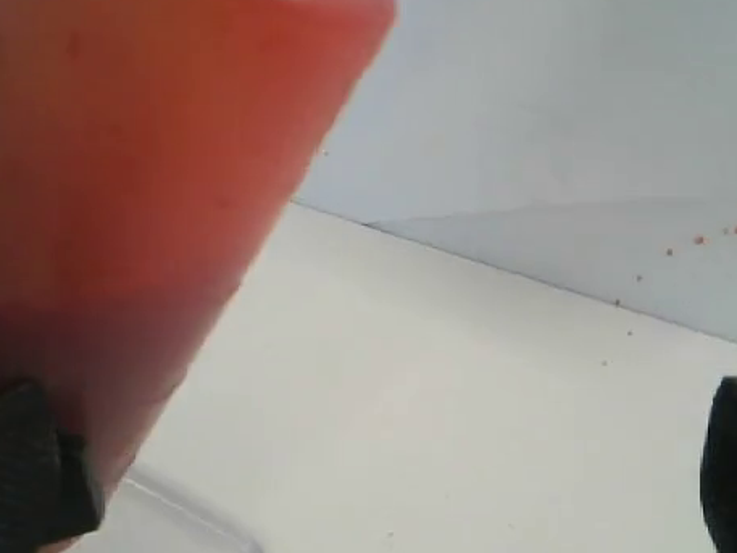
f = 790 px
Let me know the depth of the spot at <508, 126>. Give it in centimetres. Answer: About 63.5 cm.
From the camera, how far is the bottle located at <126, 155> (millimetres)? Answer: About 111 mm.
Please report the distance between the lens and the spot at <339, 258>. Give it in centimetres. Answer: About 71.6 cm.
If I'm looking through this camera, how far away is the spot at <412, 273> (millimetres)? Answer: About 698 mm.
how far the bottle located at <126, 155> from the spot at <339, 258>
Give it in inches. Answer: About 23.8 in.
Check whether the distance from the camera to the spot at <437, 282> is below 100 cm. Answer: Yes.
